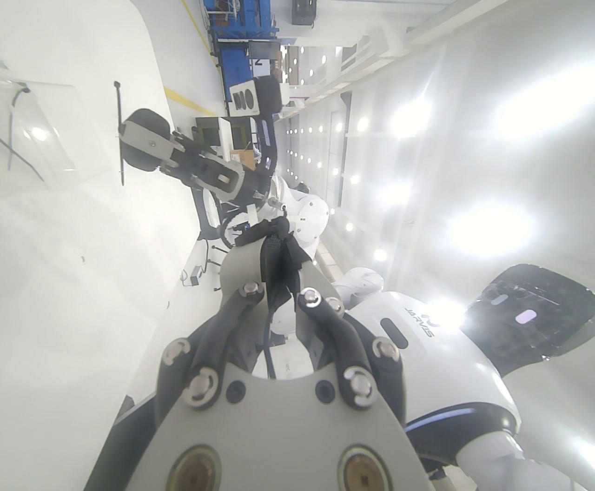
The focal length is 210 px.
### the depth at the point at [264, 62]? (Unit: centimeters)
The point at [264, 62] sits about 542.3 centimeters away.

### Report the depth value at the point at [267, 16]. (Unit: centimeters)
That's 428.2 centimeters.

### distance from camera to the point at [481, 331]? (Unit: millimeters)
The point at [481, 331] sits about 470 millimeters away.

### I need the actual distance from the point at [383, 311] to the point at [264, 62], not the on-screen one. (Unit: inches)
Straight line: 275.9 inches.

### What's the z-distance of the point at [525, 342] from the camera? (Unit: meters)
That's 0.421 meters.

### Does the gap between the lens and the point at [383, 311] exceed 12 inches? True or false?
True.

